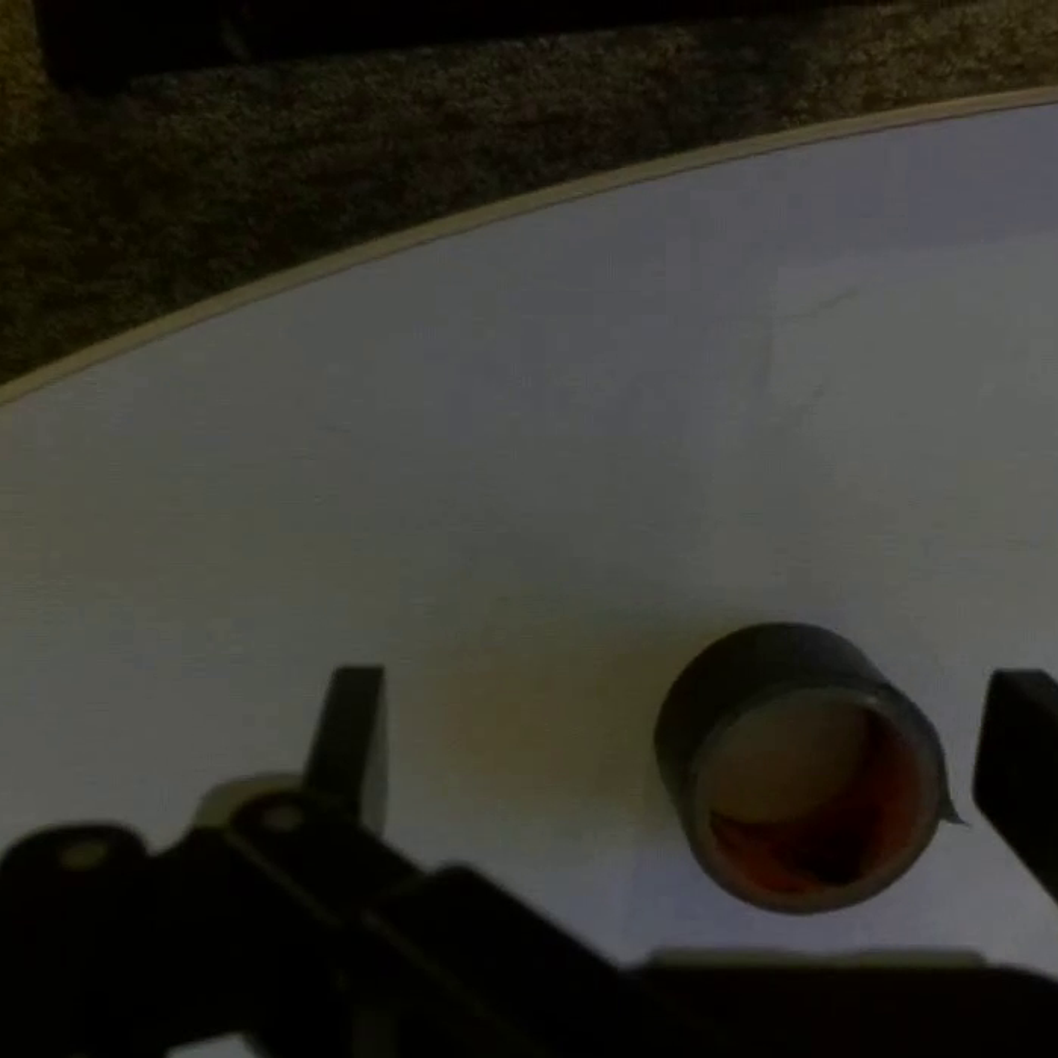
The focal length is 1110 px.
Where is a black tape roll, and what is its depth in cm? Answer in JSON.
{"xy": [798, 751], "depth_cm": 22.1}
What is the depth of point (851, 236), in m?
0.196
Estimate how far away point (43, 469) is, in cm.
20.1
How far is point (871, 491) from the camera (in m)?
0.209
